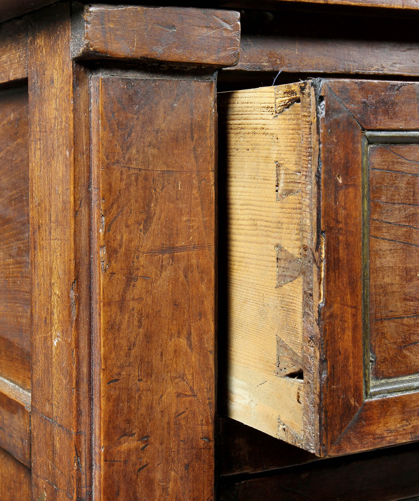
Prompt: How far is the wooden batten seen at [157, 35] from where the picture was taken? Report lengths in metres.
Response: About 0.479 m.

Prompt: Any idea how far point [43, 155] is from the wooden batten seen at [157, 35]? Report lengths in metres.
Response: About 0.100 m.

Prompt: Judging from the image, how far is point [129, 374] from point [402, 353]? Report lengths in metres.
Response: About 0.145 m.

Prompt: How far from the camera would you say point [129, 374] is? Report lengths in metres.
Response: About 0.490 m.

